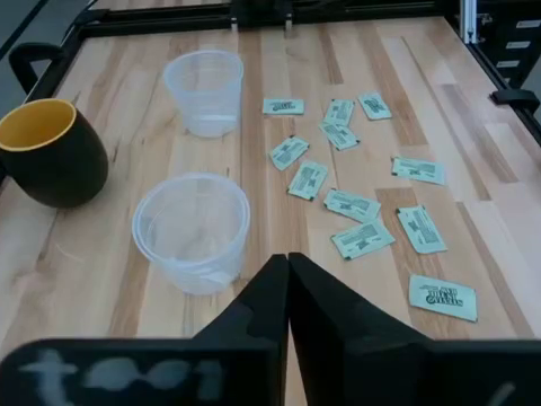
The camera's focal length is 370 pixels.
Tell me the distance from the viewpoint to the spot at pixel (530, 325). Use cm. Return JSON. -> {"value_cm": 34.4}
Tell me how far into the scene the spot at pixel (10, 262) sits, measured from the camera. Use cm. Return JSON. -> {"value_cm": 39.8}
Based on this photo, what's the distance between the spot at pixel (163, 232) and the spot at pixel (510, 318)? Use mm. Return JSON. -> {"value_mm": 346}
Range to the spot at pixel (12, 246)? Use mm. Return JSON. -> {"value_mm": 413}
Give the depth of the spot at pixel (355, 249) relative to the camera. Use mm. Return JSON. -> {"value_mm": 398}
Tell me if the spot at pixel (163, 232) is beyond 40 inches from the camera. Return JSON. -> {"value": false}
